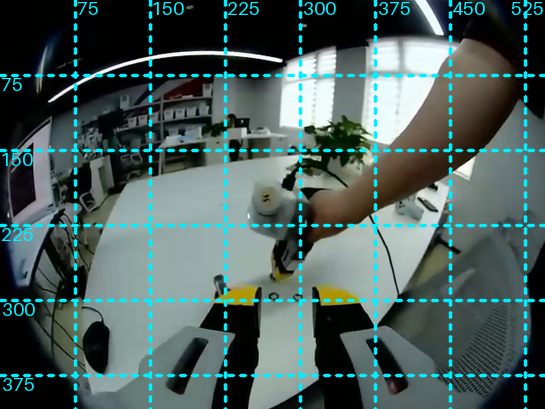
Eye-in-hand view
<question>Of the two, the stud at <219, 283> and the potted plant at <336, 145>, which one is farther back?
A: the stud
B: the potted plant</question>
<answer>B</answer>
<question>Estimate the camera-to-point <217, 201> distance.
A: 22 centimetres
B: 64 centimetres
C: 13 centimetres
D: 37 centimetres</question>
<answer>B</answer>
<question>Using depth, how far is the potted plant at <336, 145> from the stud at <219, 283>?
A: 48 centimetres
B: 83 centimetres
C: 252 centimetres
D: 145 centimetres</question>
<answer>B</answer>
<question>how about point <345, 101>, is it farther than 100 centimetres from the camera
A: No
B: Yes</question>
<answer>B</answer>
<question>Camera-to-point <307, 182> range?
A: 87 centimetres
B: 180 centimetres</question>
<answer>A</answer>
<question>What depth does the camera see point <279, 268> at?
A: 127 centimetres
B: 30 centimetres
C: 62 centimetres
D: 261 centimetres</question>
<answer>B</answer>
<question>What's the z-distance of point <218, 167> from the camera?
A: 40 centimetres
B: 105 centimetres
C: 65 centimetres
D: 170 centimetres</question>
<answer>B</answer>
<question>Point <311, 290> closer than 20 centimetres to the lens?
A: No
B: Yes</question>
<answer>A</answer>
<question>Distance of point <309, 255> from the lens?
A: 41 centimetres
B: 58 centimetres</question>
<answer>A</answer>
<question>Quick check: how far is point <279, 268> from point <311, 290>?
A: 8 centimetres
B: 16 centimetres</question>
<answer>A</answer>
